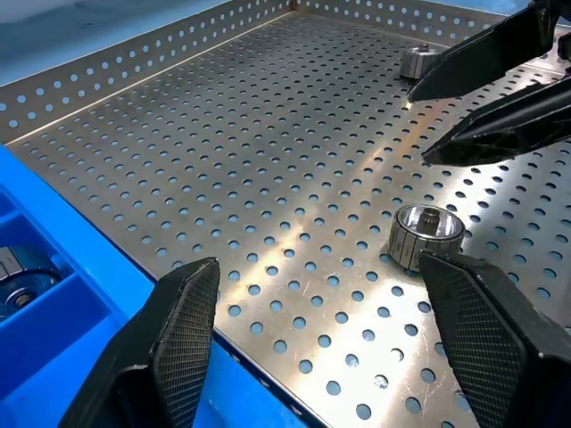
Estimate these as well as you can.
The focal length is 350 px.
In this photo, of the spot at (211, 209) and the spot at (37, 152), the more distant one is the spot at (37, 152).
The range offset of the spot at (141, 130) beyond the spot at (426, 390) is 15.8cm.
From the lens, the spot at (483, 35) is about 18.3cm away.
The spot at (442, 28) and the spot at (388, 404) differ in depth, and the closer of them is the spot at (388, 404).
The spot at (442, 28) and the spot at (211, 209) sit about 37.6cm from each other.
